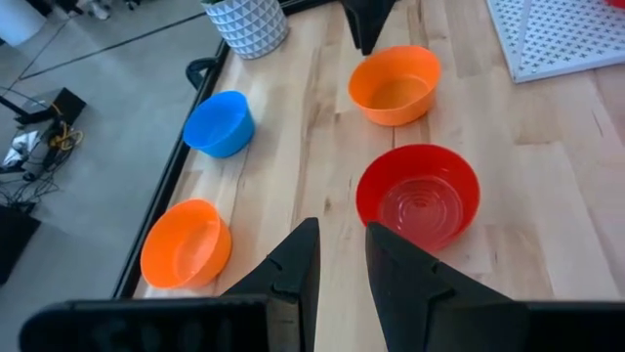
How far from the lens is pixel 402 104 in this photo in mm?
438

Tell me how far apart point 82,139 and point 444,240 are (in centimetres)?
325.6

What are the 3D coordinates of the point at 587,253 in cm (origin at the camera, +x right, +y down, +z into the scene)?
(23.8, 6.5, 27.3)

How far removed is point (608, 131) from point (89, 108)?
369.7cm

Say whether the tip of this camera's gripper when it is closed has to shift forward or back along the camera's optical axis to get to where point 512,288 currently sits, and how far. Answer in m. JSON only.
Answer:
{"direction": "forward", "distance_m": 0.171}

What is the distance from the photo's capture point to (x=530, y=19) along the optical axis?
1.424ft

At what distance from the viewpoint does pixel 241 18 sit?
0.582 meters

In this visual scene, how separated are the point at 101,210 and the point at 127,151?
19.79 inches

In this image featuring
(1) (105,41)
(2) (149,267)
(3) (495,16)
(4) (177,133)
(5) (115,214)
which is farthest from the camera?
(1) (105,41)

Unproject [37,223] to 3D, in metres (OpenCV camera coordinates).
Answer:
(-1.974, 0.316, 2.224)

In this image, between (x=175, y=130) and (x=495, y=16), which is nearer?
(x=495, y=16)

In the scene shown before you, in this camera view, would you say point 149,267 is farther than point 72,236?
No

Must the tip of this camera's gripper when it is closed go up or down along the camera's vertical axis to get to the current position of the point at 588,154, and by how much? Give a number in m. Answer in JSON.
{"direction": "up", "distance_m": 0.044}

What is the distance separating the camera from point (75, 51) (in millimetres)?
3992

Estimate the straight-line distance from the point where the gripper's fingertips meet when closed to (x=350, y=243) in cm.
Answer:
25.8

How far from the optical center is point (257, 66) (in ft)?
2.084

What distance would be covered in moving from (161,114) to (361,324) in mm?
2564

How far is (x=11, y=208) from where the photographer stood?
6.895 ft

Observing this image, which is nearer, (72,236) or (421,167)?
(421,167)

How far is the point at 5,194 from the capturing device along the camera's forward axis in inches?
97.54

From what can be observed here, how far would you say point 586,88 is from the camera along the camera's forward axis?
1.159ft

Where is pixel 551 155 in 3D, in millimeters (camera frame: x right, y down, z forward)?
(248, -24, 329)

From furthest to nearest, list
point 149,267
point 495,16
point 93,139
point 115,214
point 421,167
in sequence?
1. point 93,139
2. point 115,214
3. point 495,16
4. point 149,267
5. point 421,167

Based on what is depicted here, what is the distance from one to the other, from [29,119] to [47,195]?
908 millimetres

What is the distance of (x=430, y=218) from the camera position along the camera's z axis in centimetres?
33.9

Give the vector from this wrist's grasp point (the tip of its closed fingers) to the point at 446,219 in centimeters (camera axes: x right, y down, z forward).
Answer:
(12.8, 2.3, 22.1)

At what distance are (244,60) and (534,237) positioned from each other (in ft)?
1.958
